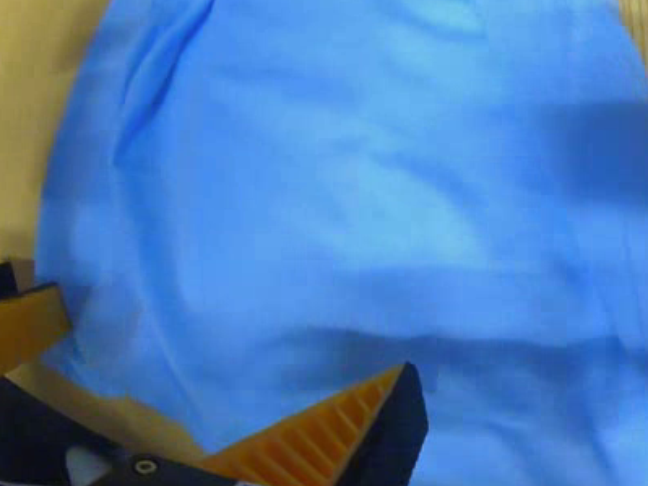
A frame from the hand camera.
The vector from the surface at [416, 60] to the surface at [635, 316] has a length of 12.5 cm.
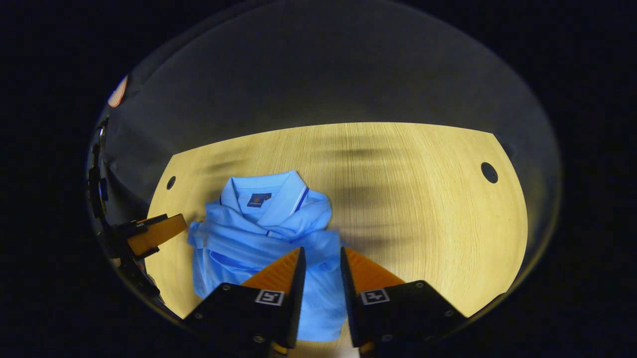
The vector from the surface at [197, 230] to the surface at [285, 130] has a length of 33.6 cm.
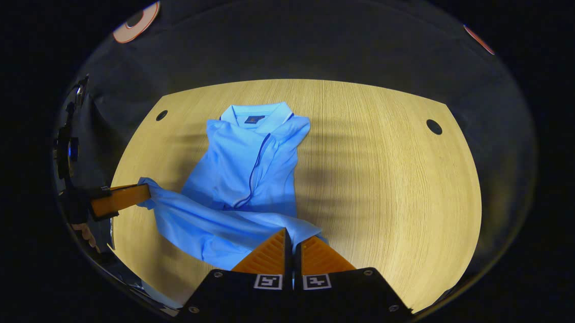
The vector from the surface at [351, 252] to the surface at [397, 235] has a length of 8.8 cm.
